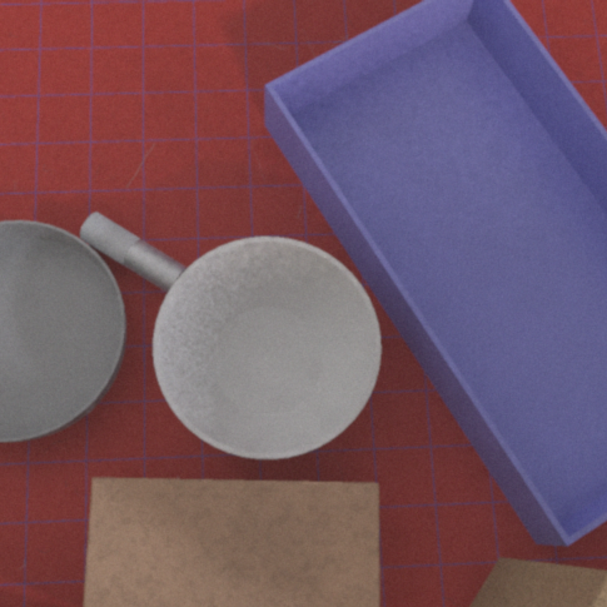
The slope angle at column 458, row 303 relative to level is 0 deg.
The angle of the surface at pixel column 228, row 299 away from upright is 45 deg.
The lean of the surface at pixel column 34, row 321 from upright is 90 deg.
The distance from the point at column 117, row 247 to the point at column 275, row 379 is 9.2cm.
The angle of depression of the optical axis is 74 deg.
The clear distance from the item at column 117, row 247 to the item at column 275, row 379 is 1.5cm.
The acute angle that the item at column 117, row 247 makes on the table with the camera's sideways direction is 32 deg.
